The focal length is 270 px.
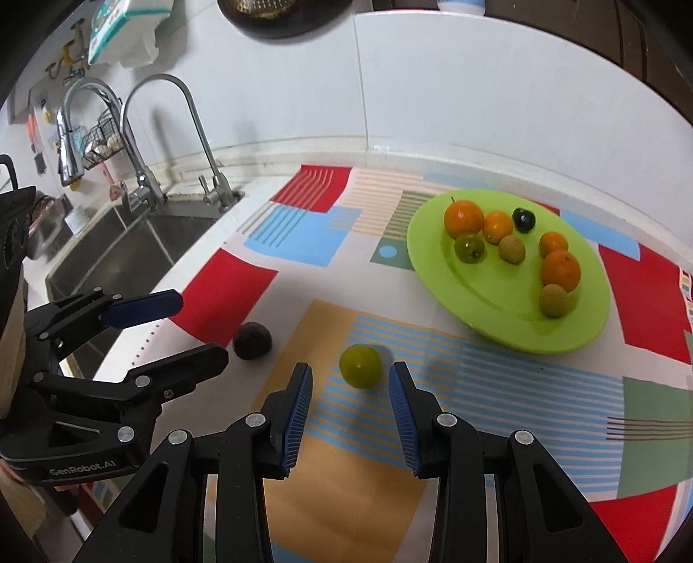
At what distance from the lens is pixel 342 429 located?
154 mm

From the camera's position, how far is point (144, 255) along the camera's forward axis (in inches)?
18.65

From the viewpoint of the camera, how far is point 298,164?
0.378 metres

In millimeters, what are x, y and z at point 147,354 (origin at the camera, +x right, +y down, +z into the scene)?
(-189, 52, 191)

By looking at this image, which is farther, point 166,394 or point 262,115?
point 262,115

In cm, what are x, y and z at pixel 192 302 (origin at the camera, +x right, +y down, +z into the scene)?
(-15.4, 0.5, 22.7)

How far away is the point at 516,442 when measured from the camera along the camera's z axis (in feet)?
0.201

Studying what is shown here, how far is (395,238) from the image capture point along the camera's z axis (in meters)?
0.263

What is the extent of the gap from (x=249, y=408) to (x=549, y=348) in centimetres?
21.7

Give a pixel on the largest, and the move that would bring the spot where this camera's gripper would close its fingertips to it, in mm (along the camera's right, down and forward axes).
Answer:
(463, 218), offset (103, -110, 93)

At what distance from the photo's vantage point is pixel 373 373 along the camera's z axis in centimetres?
15.9

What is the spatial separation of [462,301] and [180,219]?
0.495 metres

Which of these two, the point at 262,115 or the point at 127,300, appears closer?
the point at 127,300

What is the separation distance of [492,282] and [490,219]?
0.067 meters

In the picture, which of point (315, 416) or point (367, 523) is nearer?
point (367, 523)

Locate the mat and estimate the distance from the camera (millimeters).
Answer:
(303, 498), 127 millimeters

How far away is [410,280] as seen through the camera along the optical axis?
22.6cm

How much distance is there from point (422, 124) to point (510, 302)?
242 mm

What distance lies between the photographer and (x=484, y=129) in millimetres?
247
